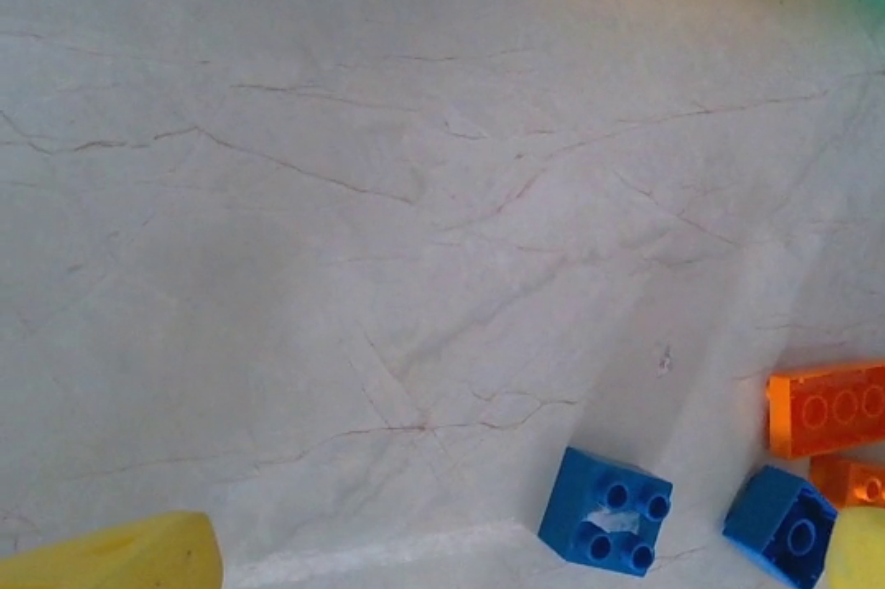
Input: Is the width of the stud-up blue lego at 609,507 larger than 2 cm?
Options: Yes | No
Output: Yes
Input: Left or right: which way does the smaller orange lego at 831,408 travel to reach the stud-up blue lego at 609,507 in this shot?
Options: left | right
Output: left
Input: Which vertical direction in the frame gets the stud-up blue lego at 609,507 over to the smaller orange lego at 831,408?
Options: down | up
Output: up
